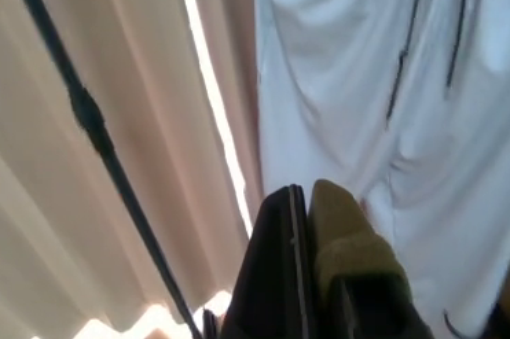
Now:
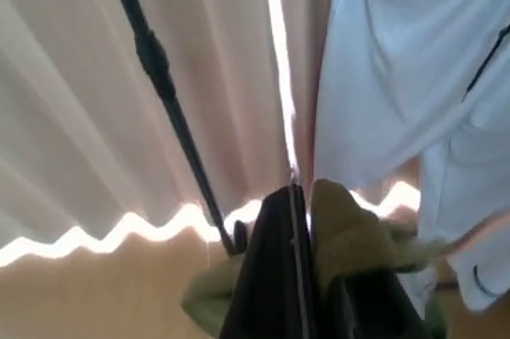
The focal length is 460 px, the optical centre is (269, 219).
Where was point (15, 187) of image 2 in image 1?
out of view
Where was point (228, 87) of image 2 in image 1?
[177, 166]
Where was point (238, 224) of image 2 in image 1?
[207, 314]
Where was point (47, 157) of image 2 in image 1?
[1, 256]
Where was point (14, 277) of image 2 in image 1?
out of view
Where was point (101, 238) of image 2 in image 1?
out of view
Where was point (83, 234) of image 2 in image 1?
out of view
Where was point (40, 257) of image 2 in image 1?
out of view
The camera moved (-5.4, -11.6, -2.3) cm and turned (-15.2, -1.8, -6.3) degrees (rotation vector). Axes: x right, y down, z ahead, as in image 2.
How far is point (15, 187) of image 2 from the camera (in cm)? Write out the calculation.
In image 1: out of view, so can't triangulate
Depth ≈ 113.1 cm
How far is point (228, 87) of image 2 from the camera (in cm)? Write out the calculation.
In image 1: (177, 166)
Lens distortion: small
With the camera's turn undone = (177, 166) rotated by (15.2, 1.8, 6.3) degrees = (200, 26)
Parallax in y = 26 - 87 = -61 px
Pixels from centre = 26 - 219 = -193 px
Depth = (focal length * move down - pixels from centre * move ahead) / parallax = (460 * (-11.6) - (-193) * (-2.3)) / (-61) = (-5336 - 443.9) / (-61) = -5779.9 / (-61) = 94.8 cm
